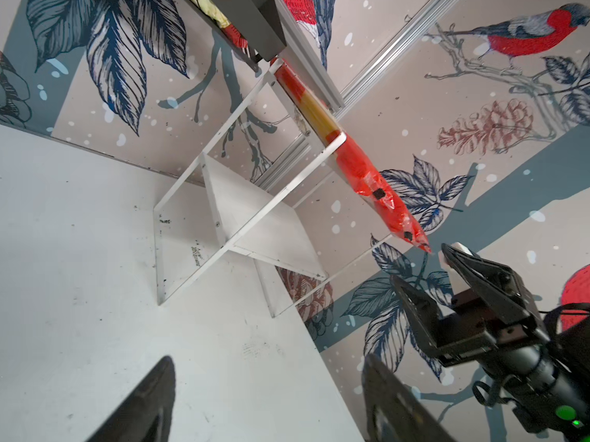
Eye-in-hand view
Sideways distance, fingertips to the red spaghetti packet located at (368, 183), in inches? right: 4.3 inches
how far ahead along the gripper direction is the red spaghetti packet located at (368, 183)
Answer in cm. 19.7 centimeters
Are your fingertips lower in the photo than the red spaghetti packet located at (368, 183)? yes
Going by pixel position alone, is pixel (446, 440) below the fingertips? yes
